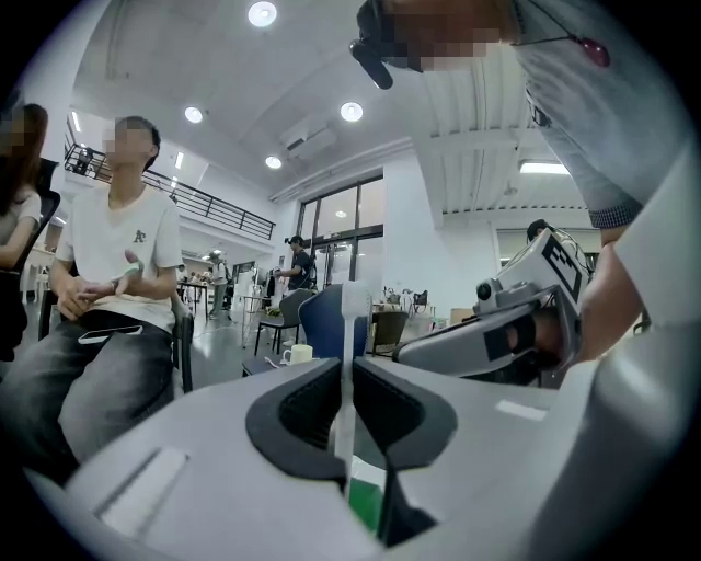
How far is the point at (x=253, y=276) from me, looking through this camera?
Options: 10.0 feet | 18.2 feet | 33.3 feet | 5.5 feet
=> 18.2 feet
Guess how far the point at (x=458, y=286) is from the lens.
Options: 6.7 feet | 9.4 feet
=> 9.4 feet
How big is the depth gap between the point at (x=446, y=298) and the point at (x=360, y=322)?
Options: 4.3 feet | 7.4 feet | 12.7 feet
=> 7.4 feet
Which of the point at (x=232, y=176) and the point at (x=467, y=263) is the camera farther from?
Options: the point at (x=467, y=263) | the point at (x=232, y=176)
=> the point at (x=232, y=176)
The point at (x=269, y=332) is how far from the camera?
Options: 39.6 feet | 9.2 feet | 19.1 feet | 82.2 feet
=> 9.2 feet
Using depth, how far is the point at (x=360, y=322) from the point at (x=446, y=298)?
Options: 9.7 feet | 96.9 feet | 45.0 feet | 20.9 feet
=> 9.7 feet
